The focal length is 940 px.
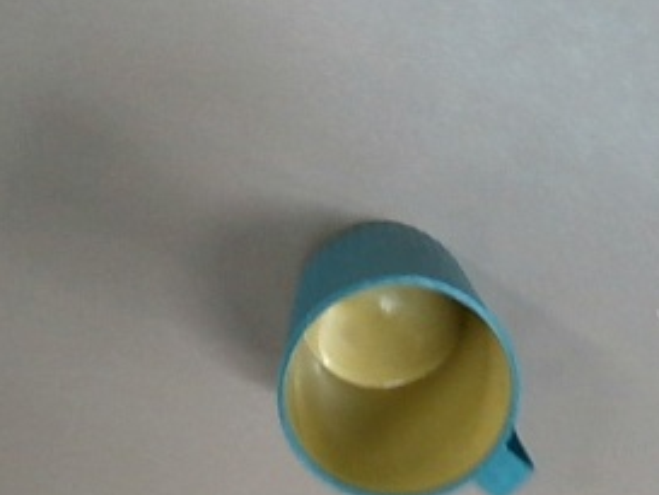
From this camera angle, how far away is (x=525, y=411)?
0.41 metres

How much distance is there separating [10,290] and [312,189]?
135 mm

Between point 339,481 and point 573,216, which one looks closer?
point 339,481

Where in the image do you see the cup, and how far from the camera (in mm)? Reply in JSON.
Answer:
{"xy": [397, 394], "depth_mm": 387}

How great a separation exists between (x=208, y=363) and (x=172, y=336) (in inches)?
0.76

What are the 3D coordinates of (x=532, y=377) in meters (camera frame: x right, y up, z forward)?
(0.088, -0.057, 0.403)

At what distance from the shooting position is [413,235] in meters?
0.38

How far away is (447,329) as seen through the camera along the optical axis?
0.39 meters

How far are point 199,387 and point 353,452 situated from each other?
92mm

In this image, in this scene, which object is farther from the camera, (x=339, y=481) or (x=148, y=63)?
(x=148, y=63)

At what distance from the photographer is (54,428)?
0.41m

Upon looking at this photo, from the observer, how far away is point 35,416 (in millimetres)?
410

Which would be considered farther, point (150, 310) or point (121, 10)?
point (150, 310)

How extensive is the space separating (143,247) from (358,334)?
0.10 m

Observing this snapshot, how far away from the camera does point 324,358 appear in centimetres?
39.6

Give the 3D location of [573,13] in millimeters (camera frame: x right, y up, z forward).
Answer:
(95, 91, 366)

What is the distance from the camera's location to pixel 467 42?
370 mm

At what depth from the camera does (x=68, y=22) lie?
37.1cm
